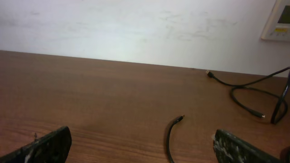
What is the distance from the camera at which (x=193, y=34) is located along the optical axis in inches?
21.73

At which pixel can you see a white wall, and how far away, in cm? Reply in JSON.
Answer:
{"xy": [136, 27], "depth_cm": 56.5}

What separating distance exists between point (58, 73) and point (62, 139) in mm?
507

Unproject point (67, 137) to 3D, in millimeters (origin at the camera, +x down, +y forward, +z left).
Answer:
(35, 90, 47)

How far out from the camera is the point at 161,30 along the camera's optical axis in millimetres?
559

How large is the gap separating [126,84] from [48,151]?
40.8 centimetres

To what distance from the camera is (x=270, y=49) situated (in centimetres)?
54.4

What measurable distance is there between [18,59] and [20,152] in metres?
0.731

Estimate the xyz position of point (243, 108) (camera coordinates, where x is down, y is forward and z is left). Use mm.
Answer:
(74, 398, -272)

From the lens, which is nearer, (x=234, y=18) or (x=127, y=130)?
(x=127, y=130)

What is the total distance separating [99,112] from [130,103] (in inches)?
3.25

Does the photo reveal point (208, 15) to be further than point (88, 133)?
Yes

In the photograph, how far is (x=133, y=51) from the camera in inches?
24.12

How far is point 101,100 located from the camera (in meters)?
0.399

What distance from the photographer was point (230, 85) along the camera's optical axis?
1.657 ft

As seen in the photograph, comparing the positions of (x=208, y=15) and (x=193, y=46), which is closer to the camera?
(x=208, y=15)

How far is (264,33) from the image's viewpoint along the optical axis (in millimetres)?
513

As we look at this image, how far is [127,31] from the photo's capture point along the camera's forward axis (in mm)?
576
